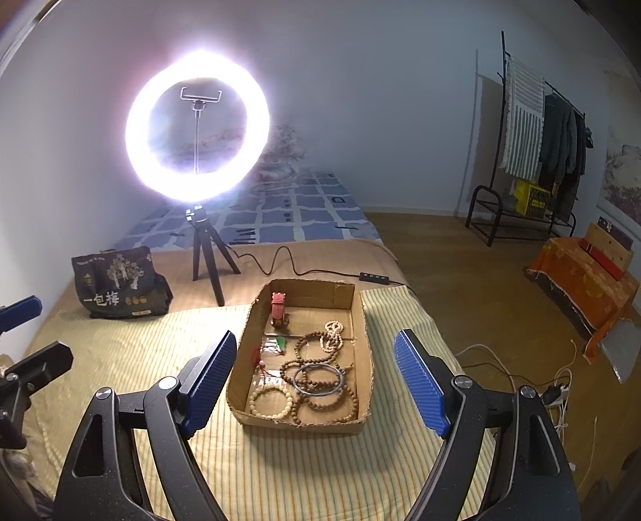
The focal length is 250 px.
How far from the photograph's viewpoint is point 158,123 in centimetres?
30.1

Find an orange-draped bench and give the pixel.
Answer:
[581, 277]

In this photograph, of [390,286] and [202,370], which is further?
[390,286]

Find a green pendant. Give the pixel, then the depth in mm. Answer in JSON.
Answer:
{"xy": [281, 344], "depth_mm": 388}

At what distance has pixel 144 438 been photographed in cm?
22.0

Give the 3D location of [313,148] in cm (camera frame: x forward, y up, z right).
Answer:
(156.0, 81.0, -1.5)

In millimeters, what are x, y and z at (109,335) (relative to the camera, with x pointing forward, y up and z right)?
(361, -142, -422)

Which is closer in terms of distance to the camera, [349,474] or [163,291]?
[349,474]

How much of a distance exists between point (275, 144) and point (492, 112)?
6.048ft

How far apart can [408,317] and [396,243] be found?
3.474 feet

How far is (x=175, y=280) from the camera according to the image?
1.760 ft

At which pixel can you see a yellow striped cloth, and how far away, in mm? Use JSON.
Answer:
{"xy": [132, 361], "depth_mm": 327}

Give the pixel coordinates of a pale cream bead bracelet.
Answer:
[269,401]

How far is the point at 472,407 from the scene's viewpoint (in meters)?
0.058

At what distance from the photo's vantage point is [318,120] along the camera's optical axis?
1.454 metres

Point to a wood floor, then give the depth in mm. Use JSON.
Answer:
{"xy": [461, 257], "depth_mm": 1318}

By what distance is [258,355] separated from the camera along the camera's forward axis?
36.6 centimetres

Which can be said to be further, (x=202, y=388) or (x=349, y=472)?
(x=349, y=472)

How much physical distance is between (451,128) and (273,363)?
6.556 feet

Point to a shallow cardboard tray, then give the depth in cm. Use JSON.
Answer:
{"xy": [363, 361], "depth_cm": 32.7}

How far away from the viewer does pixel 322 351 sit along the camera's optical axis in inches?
14.97

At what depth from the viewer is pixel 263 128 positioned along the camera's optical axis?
36.7cm

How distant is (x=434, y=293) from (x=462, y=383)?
1087mm
